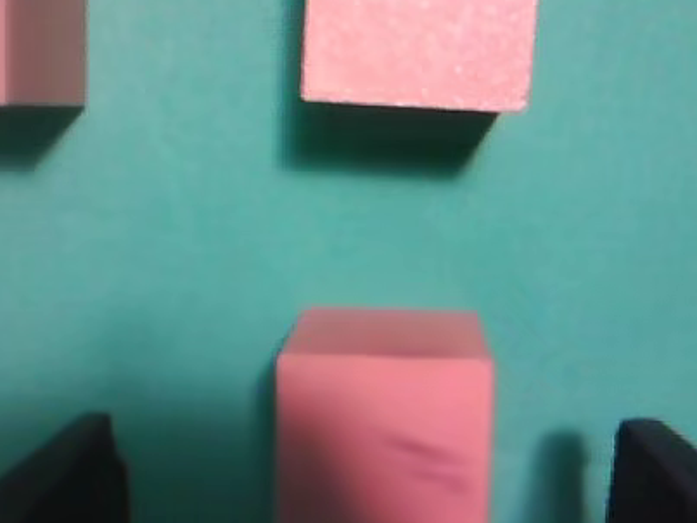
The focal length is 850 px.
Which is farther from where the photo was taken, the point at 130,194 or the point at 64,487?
the point at 130,194

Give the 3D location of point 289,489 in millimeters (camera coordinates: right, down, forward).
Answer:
(-8, 31, 117)

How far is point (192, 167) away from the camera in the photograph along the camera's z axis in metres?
0.141

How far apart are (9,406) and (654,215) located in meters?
0.114

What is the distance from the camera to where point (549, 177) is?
5.45 inches

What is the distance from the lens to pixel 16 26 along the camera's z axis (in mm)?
114

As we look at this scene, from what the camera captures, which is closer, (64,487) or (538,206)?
(64,487)

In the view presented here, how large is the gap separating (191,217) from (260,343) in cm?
2.4

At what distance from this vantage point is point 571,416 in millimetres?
145

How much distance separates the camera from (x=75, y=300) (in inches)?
5.75

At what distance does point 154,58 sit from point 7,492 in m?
0.073

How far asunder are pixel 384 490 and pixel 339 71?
5.6 centimetres

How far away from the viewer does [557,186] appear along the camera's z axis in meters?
0.139

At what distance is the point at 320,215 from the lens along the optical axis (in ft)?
0.463

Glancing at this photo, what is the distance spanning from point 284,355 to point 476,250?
0.042m

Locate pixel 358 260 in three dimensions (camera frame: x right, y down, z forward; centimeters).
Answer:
(0.2, 0.0, 14.2)

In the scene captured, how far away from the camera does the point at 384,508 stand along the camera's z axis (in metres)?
0.117

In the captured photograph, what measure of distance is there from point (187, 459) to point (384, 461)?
4.8cm

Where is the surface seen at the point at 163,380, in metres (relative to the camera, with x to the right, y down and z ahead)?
(-0.032, 0.020, 0.148)

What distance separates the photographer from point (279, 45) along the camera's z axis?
0.137 metres
